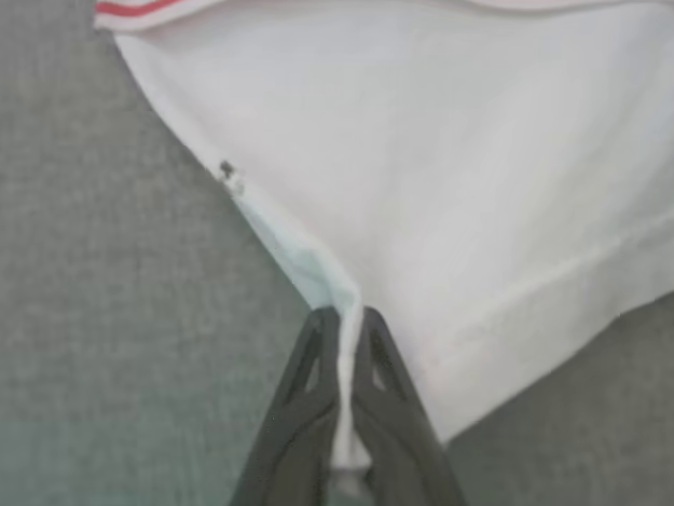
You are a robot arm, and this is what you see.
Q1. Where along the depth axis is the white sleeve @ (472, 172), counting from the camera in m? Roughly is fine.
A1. Close to 0.11 m.

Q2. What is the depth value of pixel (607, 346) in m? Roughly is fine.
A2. About 0.10 m from the camera.

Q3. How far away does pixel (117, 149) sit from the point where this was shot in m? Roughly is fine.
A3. I'd say 0.12 m.

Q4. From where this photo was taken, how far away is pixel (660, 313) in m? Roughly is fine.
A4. Roughly 0.10 m.

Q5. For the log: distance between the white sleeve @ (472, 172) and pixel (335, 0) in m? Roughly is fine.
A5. That's roughly 0.05 m.

